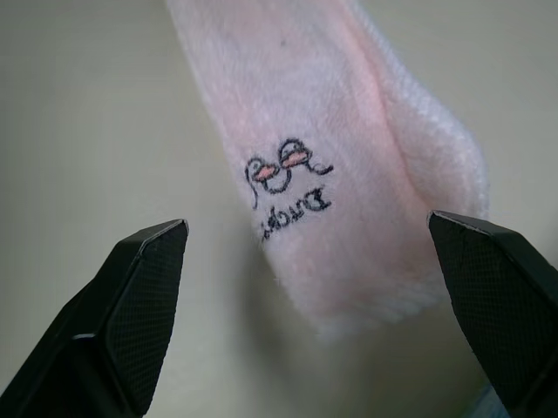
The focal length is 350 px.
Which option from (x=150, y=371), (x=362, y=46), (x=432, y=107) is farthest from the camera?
(x=362, y=46)

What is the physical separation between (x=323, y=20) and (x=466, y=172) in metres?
0.119

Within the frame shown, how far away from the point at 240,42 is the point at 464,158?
12.9 centimetres

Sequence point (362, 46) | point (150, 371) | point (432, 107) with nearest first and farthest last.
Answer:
point (150, 371)
point (432, 107)
point (362, 46)

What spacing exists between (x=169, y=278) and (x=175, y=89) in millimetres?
119

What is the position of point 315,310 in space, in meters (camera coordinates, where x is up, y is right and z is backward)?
(-0.040, 0.016, -0.137)

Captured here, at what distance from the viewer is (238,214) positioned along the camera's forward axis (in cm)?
14.9

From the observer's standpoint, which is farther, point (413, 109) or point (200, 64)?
point (200, 64)

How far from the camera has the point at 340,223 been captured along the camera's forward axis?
0.141 meters

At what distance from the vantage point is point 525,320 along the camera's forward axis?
2.47 inches

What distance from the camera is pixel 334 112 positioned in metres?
0.156

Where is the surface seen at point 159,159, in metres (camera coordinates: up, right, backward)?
(0.022, -0.053, -0.156)

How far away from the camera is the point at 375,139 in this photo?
0.148 m

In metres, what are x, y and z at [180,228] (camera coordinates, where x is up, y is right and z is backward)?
(-0.006, -0.026, -0.096)

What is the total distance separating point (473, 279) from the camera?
0.079m

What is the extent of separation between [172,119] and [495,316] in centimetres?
15.0

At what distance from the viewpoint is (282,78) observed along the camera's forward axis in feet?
0.551

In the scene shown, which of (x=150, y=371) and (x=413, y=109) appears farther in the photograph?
(x=413, y=109)

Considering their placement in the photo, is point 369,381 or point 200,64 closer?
point 369,381

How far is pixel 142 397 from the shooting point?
6.8cm

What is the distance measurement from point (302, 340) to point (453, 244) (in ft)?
0.235

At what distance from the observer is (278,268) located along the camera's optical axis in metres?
0.141
